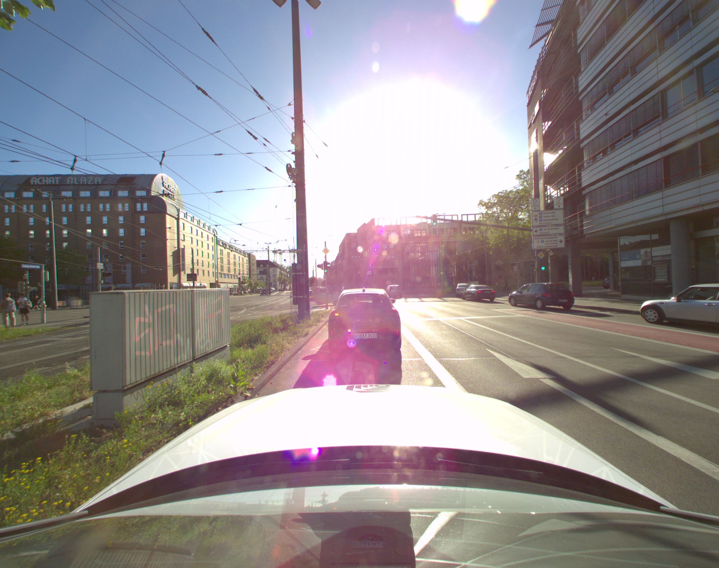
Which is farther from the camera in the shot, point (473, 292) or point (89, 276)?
point (89, 276)

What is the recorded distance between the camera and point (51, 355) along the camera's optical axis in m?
7.62

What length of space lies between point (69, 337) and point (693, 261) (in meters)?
28.3

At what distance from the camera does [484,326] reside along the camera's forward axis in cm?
941

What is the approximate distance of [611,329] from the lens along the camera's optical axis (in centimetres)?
836

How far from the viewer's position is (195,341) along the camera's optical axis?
422 centimetres

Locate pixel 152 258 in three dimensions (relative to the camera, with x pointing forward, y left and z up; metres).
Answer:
(59.45, 46.93, 5.20)

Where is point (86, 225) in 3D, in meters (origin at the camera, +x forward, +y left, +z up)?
(58.79, 60.83, 12.25)

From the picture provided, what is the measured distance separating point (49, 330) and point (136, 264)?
58689mm

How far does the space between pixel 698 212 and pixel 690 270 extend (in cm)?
274

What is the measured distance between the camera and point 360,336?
599 centimetres

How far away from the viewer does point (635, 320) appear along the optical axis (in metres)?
10.1

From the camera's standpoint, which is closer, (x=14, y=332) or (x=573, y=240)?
(x=14, y=332)

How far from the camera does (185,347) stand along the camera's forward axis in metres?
3.96

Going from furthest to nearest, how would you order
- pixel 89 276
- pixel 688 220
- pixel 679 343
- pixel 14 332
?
pixel 89 276, pixel 688 220, pixel 14 332, pixel 679 343

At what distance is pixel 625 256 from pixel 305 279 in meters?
21.4

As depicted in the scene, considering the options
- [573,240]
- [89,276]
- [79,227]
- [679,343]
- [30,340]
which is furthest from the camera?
[79,227]

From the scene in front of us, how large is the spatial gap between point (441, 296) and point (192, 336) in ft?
94.4

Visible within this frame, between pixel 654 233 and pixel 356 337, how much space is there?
20.5 m

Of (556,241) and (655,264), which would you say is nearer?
(655,264)

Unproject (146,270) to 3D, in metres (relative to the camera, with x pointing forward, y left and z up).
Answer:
(59.45, 48.18, 2.67)

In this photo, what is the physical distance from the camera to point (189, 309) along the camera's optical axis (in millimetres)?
4057

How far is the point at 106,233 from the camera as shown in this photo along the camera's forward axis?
58776 mm
